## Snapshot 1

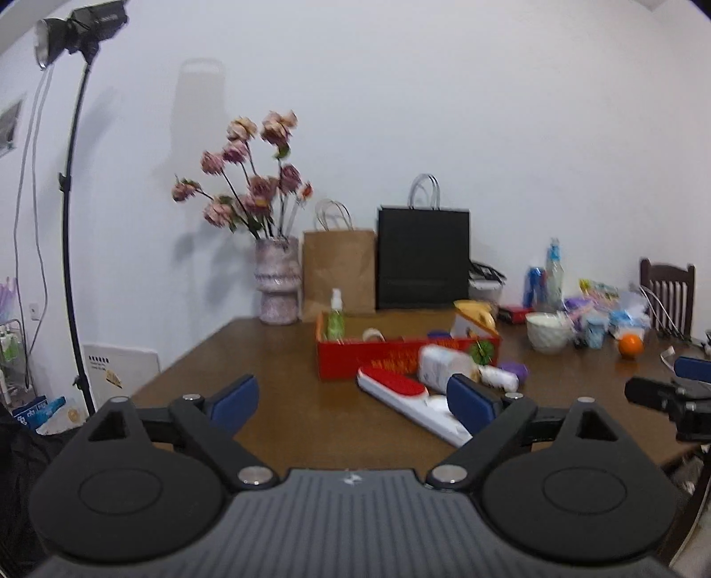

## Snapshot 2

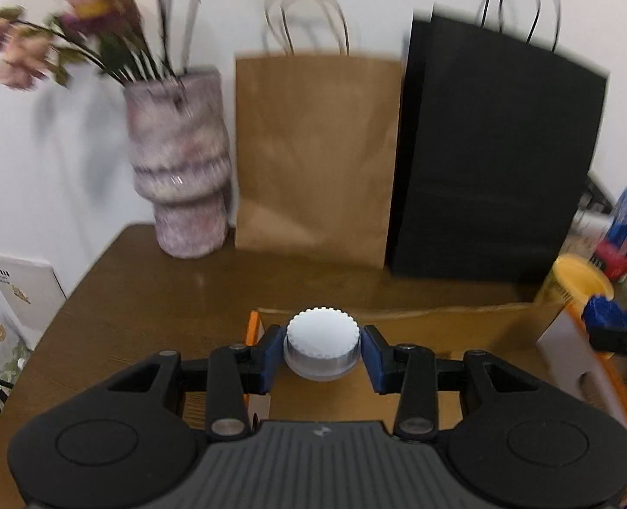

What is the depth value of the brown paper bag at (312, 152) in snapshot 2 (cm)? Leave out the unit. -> 37.9
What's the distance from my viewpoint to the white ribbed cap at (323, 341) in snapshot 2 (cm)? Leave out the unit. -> 13.9
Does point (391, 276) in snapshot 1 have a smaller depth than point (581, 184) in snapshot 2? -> no
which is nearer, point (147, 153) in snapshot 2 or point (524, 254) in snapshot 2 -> point (147, 153) in snapshot 2
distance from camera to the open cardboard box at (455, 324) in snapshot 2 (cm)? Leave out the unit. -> 28.5
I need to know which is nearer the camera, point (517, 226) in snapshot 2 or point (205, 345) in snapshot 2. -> point (205, 345) in snapshot 2
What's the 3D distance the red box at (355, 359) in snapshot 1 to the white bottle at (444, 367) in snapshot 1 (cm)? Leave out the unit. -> 14.7
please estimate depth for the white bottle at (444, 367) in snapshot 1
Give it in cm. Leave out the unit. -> 47.9
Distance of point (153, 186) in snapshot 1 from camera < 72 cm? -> no
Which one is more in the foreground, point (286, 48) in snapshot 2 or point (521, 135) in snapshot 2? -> point (521, 135) in snapshot 2
